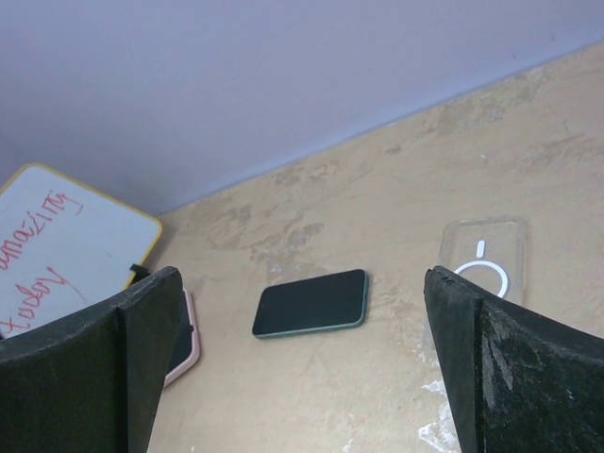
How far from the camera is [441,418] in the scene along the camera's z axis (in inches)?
12.59

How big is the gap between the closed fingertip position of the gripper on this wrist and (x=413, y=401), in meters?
0.250

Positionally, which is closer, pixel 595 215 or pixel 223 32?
pixel 595 215

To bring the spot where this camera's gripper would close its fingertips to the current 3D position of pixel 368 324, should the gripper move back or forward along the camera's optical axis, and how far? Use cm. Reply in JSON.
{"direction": "forward", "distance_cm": 26.7}

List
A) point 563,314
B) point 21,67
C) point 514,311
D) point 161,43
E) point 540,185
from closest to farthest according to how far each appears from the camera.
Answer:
point 514,311, point 563,314, point 540,185, point 161,43, point 21,67

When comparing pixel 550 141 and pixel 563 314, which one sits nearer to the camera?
pixel 563 314

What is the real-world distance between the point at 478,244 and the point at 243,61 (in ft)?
1.470

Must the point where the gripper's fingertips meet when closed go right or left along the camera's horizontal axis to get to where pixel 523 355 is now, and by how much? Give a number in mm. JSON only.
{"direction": "right", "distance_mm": 44}

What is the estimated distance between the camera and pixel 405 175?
53.5 centimetres

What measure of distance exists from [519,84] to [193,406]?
1.878 feet

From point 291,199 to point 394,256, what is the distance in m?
0.242

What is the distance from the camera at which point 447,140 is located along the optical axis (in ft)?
1.752

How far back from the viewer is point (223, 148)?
0.784 m

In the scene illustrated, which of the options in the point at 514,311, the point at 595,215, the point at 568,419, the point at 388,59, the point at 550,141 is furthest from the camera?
the point at 388,59

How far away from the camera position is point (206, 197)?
32.79 inches

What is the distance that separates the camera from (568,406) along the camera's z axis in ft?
0.218

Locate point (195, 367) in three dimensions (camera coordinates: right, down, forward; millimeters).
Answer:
(-135, 179, 519)

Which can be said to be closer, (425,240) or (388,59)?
(425,240)

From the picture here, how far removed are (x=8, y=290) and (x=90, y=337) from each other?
0.719 metres

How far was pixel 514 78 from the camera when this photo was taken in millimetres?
541

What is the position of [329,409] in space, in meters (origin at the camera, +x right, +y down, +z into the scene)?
(0.026, 0.171, 0.380)

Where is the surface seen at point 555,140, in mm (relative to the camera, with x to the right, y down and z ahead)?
(274, -93, 437)

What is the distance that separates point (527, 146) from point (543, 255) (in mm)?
151

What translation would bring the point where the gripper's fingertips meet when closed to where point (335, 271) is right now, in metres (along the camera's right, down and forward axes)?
(0.040, 0.036, 0.343)

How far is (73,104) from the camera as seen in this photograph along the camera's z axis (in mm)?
769

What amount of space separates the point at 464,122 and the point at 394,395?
366mm

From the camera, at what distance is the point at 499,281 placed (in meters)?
0.368
